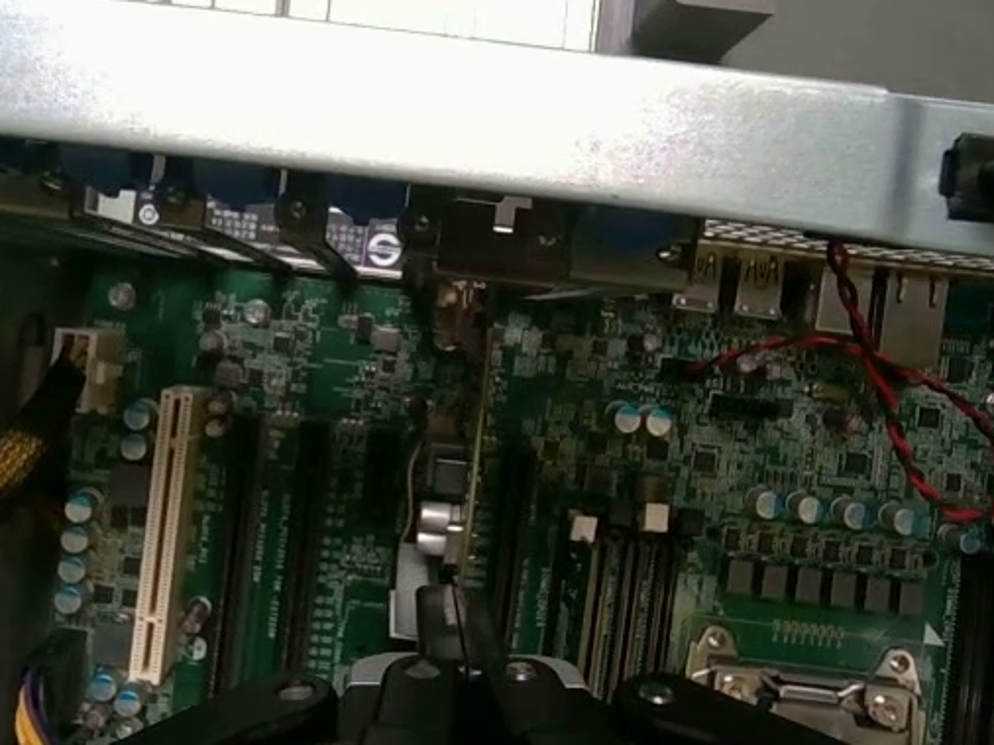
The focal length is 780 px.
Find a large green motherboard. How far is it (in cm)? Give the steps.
Position in the image: (723, 527)
Edges: (101, 506), (978, 538)
Size in pixels = sqrt((978 - 101)^2 + (538 - 506)^2) = 878 px
Real size ≈ 26.3 cm
Distance = focal length * real size / size in pixels = 780 * 26.3 / 878 = 23.4 cm
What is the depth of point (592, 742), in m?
0.089
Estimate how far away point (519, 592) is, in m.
0.235
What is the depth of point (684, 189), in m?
0.085
